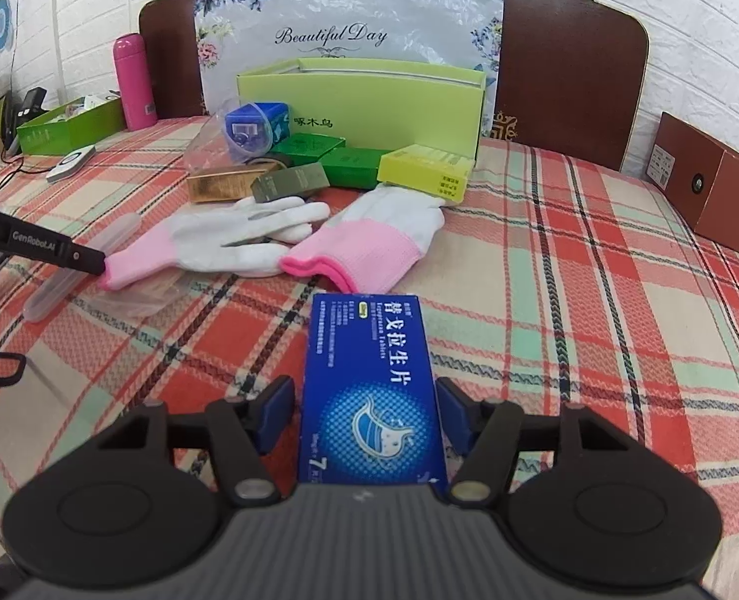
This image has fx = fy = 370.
[INFO] range delta the spot at pixel (458, 29) minus the spot at pixel (163, 266): 173 mm
[INFO] camera-to-spot at pixel (390, 20) distance: 399 mm
[INFO] depth order the spot at pixel (342, 334) vs the spot at pixel (436, 391) - farther: the spot at pixel (342, 334)
[INFO] estimated depth of the spot at pixel (275, 165): 304 mm
[INFO] 3D dist the spot at pixel (436, 391) to the spot at pixel (342, 334): 52 mm
[INFO] the spot at pixel (423, 305) depth value: 221 mm
